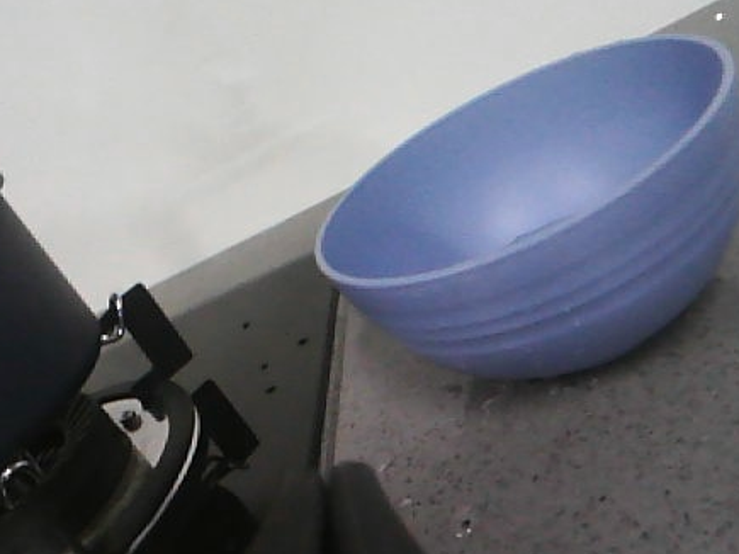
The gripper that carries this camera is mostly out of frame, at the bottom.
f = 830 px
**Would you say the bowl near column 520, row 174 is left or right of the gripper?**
For alignment with the bowl near column 520, row 174, the direction of travel is right.

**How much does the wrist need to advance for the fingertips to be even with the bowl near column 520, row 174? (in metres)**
In the pointing direction, the distance still to close between the jaws and the bowl near column 520, row 174 is 0.239 m.

